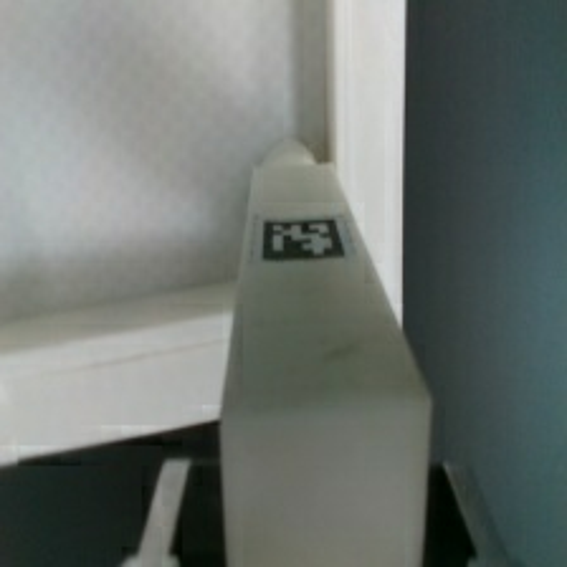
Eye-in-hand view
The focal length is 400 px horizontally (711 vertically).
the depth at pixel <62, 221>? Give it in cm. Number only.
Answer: 19.2
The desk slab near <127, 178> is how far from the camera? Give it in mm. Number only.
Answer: 191
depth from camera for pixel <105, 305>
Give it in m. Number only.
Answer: 0.197
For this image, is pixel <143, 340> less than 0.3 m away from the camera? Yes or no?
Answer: yes
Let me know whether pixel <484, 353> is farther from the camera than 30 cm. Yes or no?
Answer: no
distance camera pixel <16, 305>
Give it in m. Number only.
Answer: 0.197
